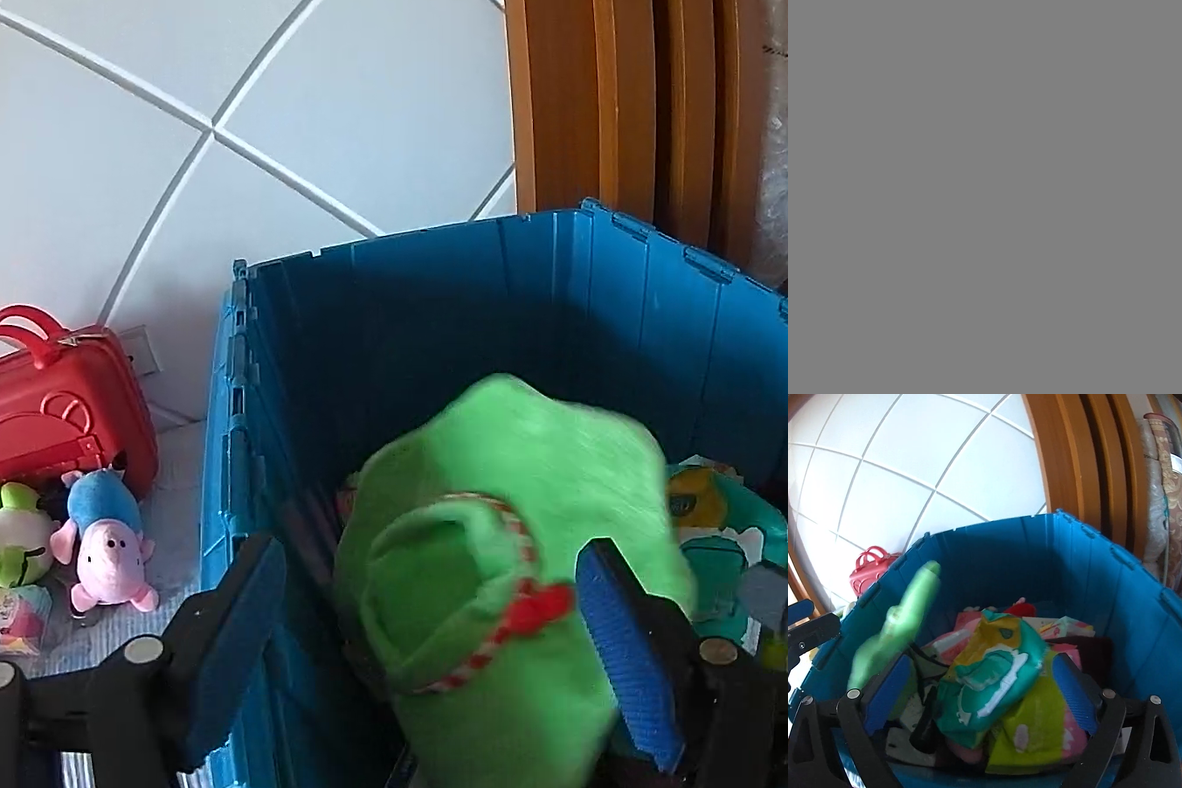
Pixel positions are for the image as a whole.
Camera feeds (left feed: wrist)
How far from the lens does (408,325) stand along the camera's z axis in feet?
1.876

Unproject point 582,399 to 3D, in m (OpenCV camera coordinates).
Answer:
(0.227, 0.006, 0.616)

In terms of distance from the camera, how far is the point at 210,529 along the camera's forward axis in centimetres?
21.9

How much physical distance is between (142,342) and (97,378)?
19.4 cm

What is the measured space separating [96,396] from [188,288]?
23.7 centimetres

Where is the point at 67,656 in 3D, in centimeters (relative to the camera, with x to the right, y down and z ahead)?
(-36.9, 28.8, 46.3)

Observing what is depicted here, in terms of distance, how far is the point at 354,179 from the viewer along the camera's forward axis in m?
0.732

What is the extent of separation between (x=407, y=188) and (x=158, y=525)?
58.9 cm

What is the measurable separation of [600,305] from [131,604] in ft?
2.043

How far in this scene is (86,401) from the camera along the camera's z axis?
0.560 meters

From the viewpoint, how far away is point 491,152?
2.519ft

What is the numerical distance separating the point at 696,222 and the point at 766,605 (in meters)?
0.840

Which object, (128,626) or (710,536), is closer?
(710,536)

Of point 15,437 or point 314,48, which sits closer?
point 15,437

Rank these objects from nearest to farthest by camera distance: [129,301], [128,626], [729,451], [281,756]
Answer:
[281,756], [729,451], [128,626], [129,301]

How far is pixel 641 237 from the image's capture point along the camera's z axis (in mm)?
459

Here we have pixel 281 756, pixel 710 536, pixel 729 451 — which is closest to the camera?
pixel 281 756

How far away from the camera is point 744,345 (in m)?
0.351

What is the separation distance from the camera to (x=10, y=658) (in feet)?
1.491

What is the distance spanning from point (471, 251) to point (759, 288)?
30.3cm

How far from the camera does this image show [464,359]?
604 mm

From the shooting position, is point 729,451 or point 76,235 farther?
point 76,235

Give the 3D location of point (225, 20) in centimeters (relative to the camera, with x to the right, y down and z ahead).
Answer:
(-23.1, -49.8, 56.1)
